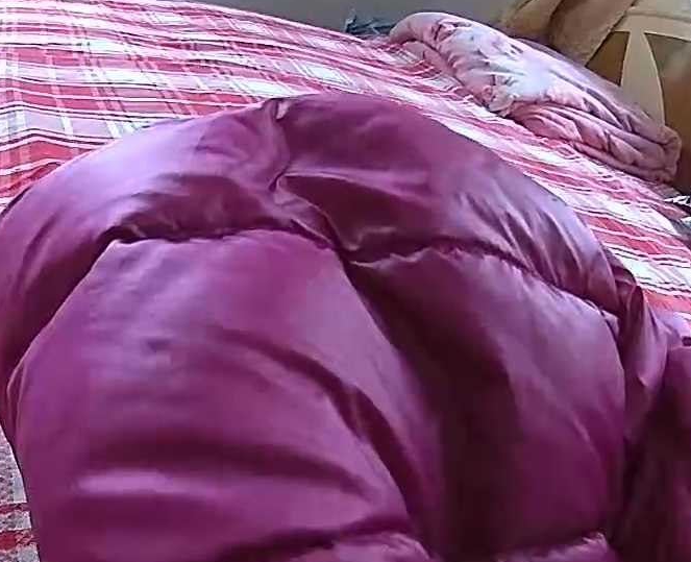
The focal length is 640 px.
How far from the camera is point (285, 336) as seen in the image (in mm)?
99

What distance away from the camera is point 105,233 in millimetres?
109

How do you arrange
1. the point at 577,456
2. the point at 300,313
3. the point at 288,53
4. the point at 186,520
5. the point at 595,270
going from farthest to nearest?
1. the point at 288,53
2. the point at 595,270
3. the point at 577,456
4. the point at 300,313
5. the point at 186,520

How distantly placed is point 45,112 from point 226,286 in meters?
0.454

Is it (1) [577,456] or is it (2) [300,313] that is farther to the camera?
(1) [577,456]

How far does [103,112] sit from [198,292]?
18.53 inches

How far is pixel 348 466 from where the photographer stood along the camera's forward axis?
9.2 cm

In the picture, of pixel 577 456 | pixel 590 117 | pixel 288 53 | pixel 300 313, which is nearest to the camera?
pixel 300 313

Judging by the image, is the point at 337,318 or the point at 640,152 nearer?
the point at 337,318

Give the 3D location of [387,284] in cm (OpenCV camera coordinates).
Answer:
(0.8, 0.1, 12.0)

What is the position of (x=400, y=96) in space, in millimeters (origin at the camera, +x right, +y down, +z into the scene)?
(85, -282, 948)

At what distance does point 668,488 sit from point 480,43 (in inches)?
48.15

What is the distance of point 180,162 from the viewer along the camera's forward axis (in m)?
0.118

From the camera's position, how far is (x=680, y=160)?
131.3cm

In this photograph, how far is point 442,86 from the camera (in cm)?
119.6

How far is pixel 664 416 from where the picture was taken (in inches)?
5.72

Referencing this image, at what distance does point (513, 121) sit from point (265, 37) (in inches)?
18.21

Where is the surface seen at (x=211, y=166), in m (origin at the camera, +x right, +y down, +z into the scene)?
(-0.024, -0.022, 0.117)

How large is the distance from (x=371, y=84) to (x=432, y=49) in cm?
45.3

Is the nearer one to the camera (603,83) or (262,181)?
(262,181)

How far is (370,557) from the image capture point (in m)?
0.085

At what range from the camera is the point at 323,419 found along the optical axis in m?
0.095

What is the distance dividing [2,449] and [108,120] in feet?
1.237
